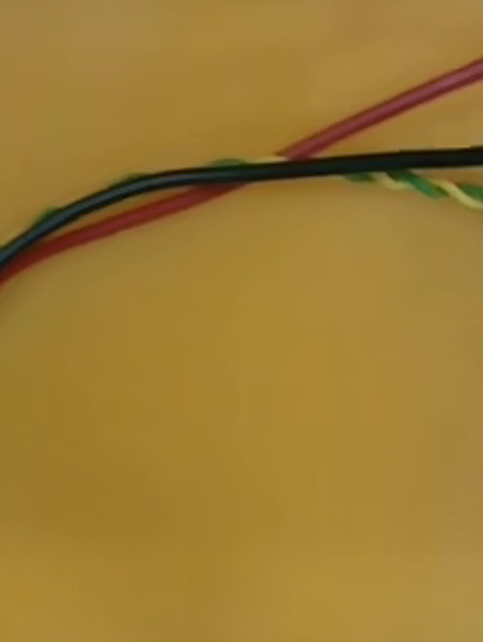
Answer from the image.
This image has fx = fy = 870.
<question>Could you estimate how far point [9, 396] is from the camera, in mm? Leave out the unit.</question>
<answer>104</answer>
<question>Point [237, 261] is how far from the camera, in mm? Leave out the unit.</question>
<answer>101</answer>
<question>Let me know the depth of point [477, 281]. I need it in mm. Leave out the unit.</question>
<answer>102</answer>
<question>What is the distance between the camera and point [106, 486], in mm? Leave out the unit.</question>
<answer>108</answer>
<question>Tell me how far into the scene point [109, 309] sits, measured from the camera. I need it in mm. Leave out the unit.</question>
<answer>102</answer>
